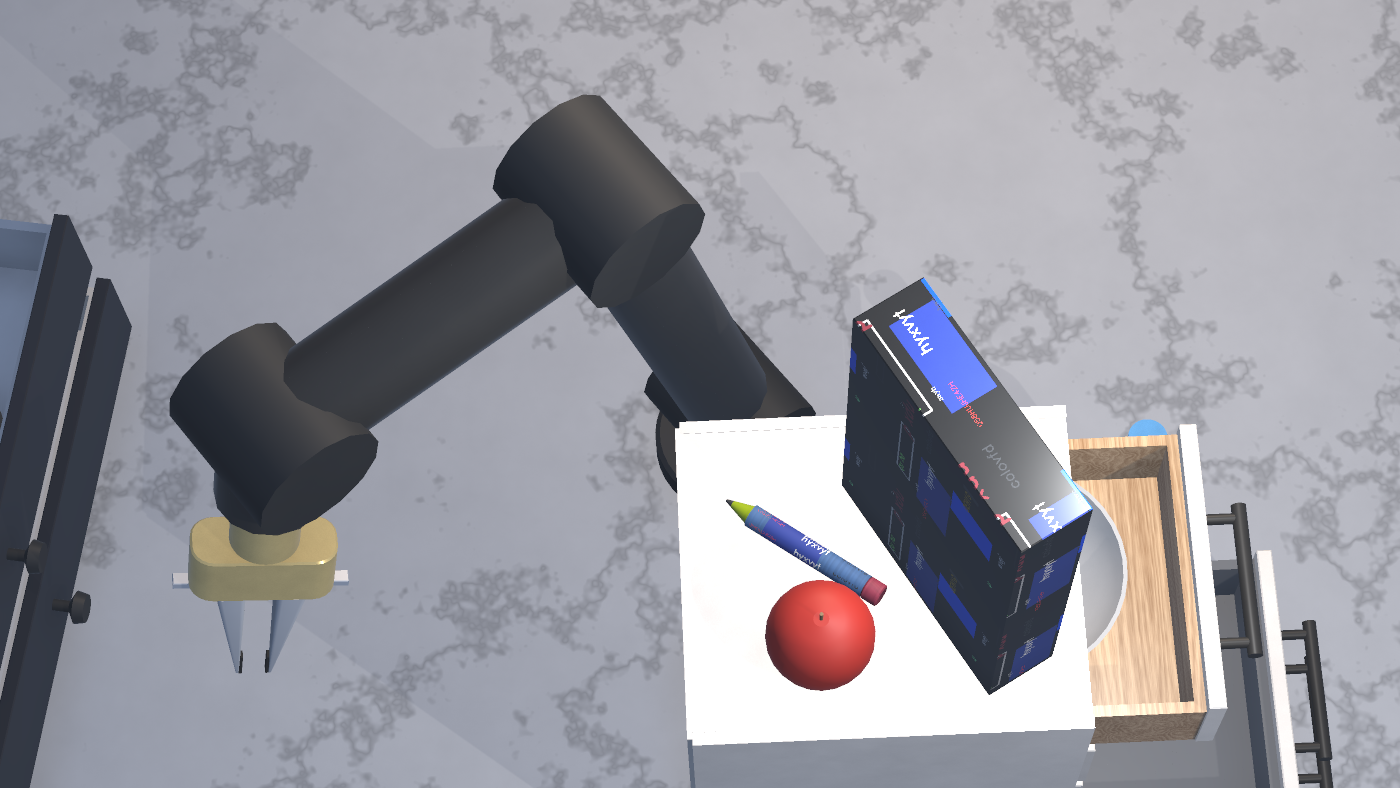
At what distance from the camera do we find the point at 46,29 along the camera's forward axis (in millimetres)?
2866

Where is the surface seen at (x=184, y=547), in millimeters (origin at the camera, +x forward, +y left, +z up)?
(2666, 441, -131)

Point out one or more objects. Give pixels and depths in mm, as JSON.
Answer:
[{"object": "box", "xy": [960, 486], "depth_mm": 1900}]

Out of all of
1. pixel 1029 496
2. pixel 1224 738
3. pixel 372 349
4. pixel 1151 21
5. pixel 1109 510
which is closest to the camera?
pixel 1029 496

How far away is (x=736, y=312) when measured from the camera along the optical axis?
8.997 feet

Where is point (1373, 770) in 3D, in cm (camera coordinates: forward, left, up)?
(257.1, -55.6, -31.1)

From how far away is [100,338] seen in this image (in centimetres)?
262.7

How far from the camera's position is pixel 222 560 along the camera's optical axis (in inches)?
86.33

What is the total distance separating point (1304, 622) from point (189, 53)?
1.134m

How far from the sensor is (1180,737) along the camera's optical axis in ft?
7.195

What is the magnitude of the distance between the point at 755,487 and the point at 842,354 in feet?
1.834

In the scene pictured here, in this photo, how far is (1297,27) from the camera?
284.3 cm

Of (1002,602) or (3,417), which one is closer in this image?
(1002,602)

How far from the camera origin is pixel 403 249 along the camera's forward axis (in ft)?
9.095

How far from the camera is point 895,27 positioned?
9.353 feet

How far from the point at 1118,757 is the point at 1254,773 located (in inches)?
4.23

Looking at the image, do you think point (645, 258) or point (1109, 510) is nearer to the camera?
point (645, 258)

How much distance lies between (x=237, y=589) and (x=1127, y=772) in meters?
0.732
